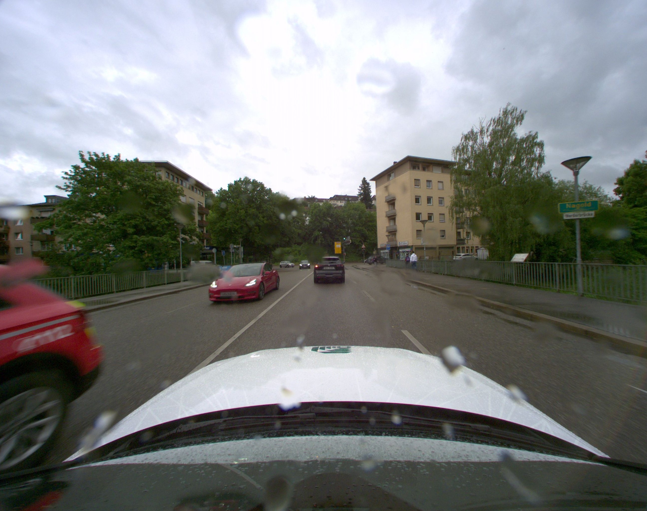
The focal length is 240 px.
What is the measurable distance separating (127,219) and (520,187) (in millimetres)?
41162

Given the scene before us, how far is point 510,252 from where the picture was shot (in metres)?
26.6

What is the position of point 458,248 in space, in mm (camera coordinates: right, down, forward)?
(25495, -1147, 47207)

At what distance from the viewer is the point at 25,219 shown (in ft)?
144

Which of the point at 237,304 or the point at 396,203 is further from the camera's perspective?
the point at 396,203

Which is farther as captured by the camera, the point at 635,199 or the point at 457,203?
the point at 635,199

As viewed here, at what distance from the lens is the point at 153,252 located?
25.0 m

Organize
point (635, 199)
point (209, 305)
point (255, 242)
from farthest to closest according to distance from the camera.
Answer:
point (635, 199) → point (255, 242) → point (209, 305)

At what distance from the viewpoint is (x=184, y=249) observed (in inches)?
1098

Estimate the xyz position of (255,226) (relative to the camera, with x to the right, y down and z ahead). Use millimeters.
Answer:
(-11780, -4450, 39635)

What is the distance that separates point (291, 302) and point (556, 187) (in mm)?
41009

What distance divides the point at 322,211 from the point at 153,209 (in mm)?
52830

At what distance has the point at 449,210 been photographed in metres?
35.5

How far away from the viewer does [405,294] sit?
9.24m

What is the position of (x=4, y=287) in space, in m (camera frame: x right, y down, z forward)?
(-2.40, 0.24, 1.79)

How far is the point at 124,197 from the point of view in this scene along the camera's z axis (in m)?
25.6

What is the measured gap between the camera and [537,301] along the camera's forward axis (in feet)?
22.4

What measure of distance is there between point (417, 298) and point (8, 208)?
8113 cm

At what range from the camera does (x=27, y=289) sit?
6.08 ft

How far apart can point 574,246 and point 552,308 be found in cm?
3178

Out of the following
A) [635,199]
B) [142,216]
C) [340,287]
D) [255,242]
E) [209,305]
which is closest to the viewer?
[209,305]

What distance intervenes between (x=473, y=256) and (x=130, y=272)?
149 feet

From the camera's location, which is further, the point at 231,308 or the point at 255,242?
the point at 255,242
